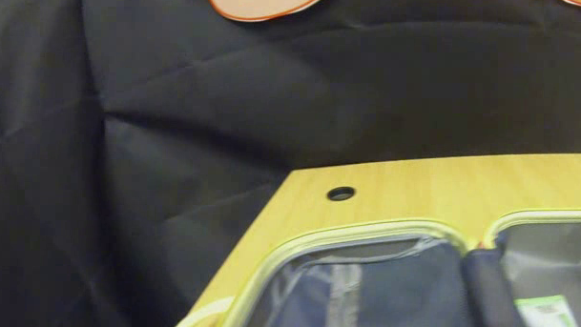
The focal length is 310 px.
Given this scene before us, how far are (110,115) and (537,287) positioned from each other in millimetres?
909

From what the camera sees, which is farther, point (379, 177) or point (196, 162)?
point (196, 162)

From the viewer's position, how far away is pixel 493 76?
452 millimetres

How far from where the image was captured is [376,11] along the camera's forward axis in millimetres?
470

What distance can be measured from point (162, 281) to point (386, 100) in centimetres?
76.8

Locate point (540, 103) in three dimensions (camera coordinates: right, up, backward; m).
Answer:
(0.465, 0.162, -0.435)

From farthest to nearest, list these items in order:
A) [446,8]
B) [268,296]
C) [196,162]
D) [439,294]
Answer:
[196,162] > [446,8] > [268,296] > [439,294]

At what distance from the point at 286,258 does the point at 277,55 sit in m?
0.434

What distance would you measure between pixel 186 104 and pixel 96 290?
543 mm

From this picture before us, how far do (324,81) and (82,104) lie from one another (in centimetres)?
58.7

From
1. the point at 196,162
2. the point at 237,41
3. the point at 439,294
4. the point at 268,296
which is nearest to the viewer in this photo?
the point at 439,294

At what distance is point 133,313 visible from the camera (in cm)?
64.7

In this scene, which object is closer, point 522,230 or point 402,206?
point 522,230

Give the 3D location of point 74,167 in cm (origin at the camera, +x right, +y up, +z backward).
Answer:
(-52.0, 2.0, -60.5)

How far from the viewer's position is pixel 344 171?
0.627 m

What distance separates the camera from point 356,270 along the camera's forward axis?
1.012 feet

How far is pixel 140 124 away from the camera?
67.9 centimetres

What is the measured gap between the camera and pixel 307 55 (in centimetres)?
55.1

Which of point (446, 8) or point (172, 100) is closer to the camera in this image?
point (446, 8)

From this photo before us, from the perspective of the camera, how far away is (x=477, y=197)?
0.417 metres

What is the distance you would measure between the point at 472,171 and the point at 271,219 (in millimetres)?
387

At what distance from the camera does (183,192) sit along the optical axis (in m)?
0.729

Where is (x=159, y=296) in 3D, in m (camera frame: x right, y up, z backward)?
(-0.388, -0.406, -0.736)
